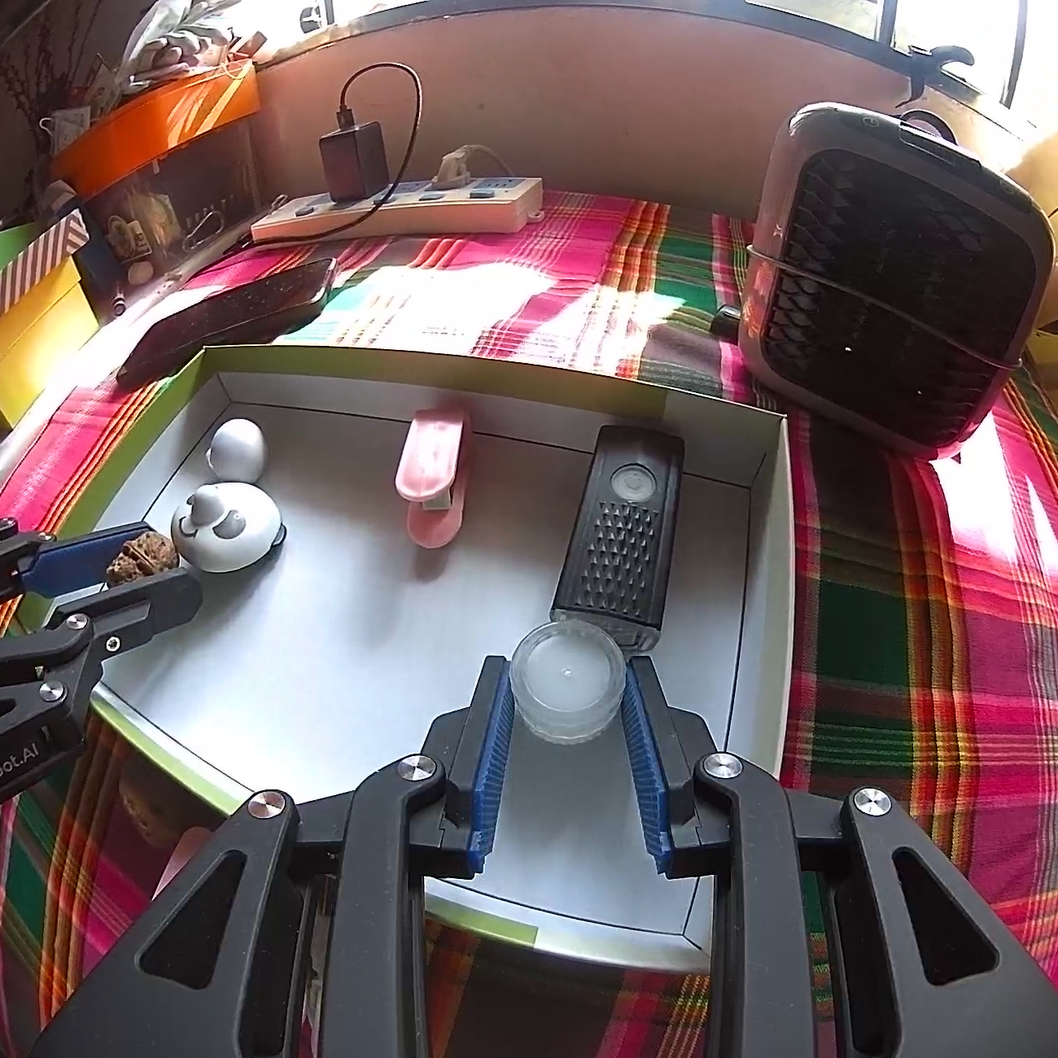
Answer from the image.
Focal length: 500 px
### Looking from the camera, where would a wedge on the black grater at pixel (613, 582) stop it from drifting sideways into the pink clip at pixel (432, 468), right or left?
left

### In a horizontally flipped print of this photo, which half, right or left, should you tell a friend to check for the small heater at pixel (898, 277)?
left

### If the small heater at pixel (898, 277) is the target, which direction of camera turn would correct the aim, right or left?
right

